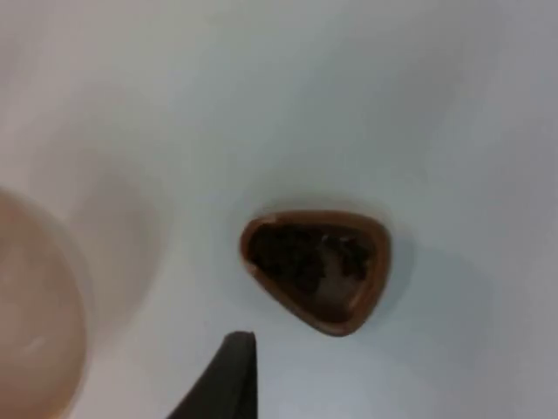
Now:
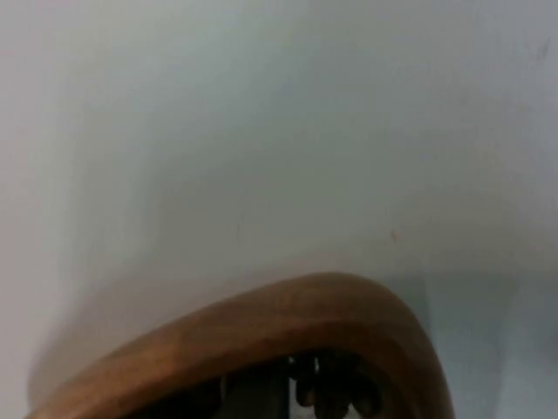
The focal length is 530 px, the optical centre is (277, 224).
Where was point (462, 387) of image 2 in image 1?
[394, 271]
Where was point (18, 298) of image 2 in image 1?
[251, 194]
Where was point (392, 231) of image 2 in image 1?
[383, 207]
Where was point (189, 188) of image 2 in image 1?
[320, 174]
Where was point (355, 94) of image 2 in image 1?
[382, 159]
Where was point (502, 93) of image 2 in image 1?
[428, 172]
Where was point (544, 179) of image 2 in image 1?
[437, 203]
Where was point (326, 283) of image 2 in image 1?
[357, 214]
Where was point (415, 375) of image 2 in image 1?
[378, 246]
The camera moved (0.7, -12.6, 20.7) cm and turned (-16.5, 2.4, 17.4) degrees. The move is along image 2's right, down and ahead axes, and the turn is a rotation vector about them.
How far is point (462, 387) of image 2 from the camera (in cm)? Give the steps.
Same point in image 1: (394, 271)
Lens distortion: small
Corrected for the turn = (394, 271) rotated by (16.5, -2.4, -17.4) degrees = (359, 85)
Disparity in y = 85 − 387 = -302 px
Pixels from centre = 85 − 224 = -139 px
Depth = (focal length × move down − pixels from centre × move ahead) ÷ disparity = (530 × (-12.6) − (-139) × 20.7) ÷ (-302) = (-6678 − (-2877.3)) ÷ (-302) = -3800.7 ÷ (-302) = 12.6 cm
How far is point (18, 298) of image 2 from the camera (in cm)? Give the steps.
Same point in image 1: (251, 194)
Lens distortion: small
Corrected for the turn = (251, 194) rotated by (16.5, -2.4, -17.4) degrees = (194, 49)
Disparity in y = 49 − 298 = -249 px
Pixels from centre = 49 − 224 = -175 px
Depth = (focal length × move down − pixels from centre × move ahead) ÷ disparity = (530 × (-12.6) − (-175) × 20.7) ÷ (-249) = (-6678 − (-3622.5)) ÷ (-249) = -3055.5 ÷ (-249) = 12.3 cm
